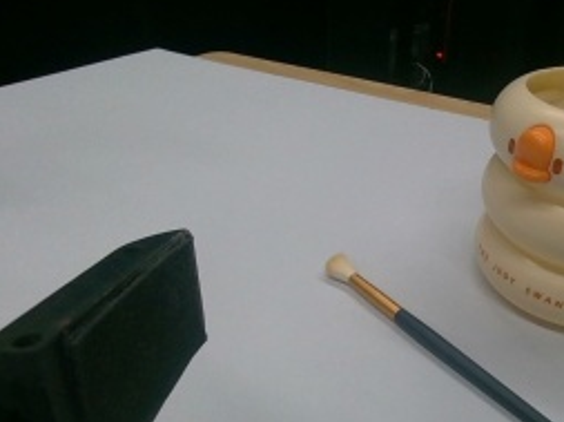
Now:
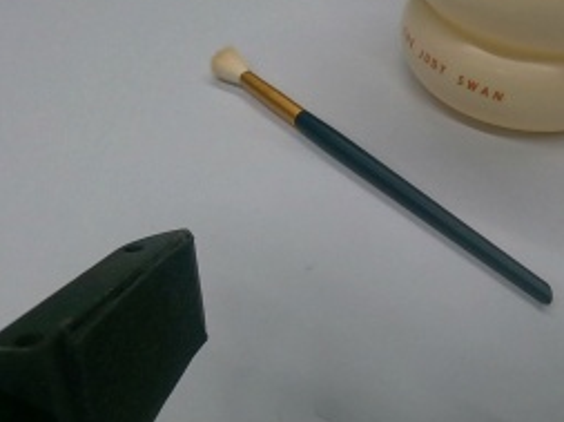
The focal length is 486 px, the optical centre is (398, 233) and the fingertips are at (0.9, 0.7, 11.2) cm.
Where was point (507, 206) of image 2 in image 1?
out of view
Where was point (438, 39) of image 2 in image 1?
[508, 257]
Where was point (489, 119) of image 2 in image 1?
[550, 319]
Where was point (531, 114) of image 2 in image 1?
out of view
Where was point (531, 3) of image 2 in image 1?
out of view
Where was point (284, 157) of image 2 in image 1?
[385, 347]
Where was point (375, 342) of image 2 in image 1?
out of view
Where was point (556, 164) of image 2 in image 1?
out of view
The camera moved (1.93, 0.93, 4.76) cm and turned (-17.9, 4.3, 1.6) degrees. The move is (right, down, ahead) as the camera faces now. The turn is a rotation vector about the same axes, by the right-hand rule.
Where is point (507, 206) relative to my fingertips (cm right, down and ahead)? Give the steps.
Match in image 1: out of view, so can't triangulate
Depth ≈ 16.5 cm
Right of the camera = (x − centre x) × depth ÷ focal length = (507 − 398) × 16.5 ÷ 486 = 3.7 cm
Down from the camera = (y − centre y) × depth ÷ focal length = (206 − 233) × 16.5 ÷ 486 = -0.9 cm
Offset = (right, down, depth) − fingertips = (3.7, -0.9, 16.5) − (0.9, 0.7, 11.2) = (2.8, -1.6, 5.3) cm
Between the fingers? no
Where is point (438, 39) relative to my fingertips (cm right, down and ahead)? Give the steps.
Match in image 1: (508, 257)
Lens distortion: small
Corrected for the turn = (508, 257) rotated by (17.9, -4.3, -1.6) degrees = (472, 100)
Parallax in y = 100 − 39 = 61 px
Pixels from centre = 100 − 233 = -133 px
Depth = (focal length × move down − pixels from centre × move ahead) ÷ parallax = (486 × 0.93 − (-133) × 4.76) ÷ 61 = (451.98 − (-633.08)) ÷ 61 = 1085.06 ÷ 61 = 17.8 cm
Right of the camera = (x − centre x) × depth ÷ focal length = (438 − 398) × 17.8 ÷ 486 = 1.5 cm
Down from the camera = (y − centre y) × depth ÷ focal length = (39 − 233) × 17.8 ÷ 486 = -7.1 cm
Offset = (right, down, depth) − fingertips = (1.5, -7.1, 17.8) − (0.9, 0.7, 11.2) = (0.6, -7.8, 6.6) cm
Between the fingers? no
